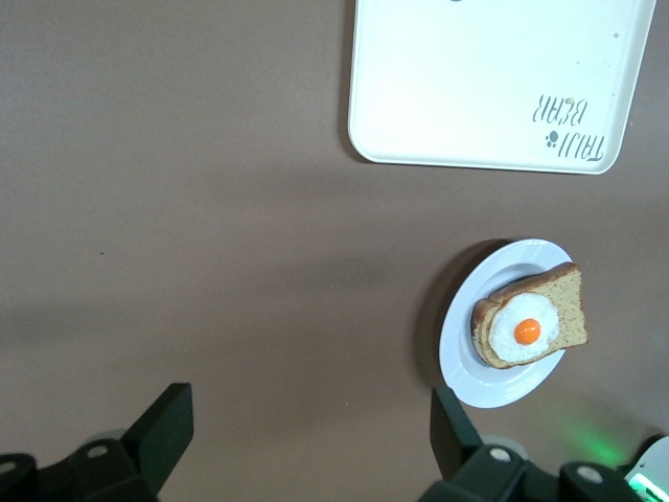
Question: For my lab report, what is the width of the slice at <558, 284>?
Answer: approx. 14.4 cm

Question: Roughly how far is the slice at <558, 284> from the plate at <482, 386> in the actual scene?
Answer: approx. 15.4 cm

